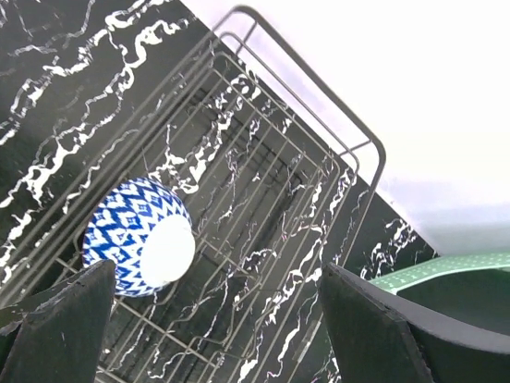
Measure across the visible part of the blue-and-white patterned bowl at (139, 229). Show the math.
True span ≈ 9.6 cm
Opposite edges: (100, 203), (180, 275)
Span in pixels = sqrt((180 - 100)^2 + (275 - 203)^2) = 108 px
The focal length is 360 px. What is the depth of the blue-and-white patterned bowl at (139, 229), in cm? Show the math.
Depth = focal length * true span / span in pixels = 360 * 9.6 / 108 = 32.0 cm
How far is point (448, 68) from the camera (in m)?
0.383
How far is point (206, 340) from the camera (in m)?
0.424
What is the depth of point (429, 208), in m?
0.562
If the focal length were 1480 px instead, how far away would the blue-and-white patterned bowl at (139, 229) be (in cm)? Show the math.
Depth = focal length * true span / span in pixels = 1480 * 9.6 / 108 = 131.6 cm
